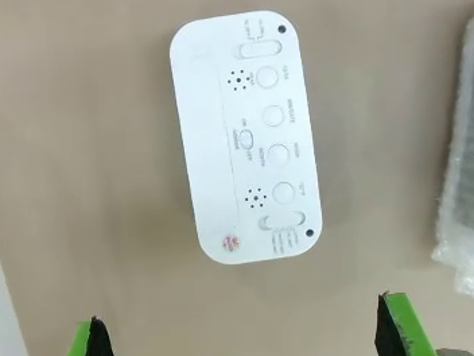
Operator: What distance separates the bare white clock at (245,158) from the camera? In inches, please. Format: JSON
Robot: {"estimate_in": 10.3}
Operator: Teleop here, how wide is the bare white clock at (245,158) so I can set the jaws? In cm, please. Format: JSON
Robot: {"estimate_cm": 6.9}
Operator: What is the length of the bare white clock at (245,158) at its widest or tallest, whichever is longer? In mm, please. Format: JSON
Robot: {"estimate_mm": 135}
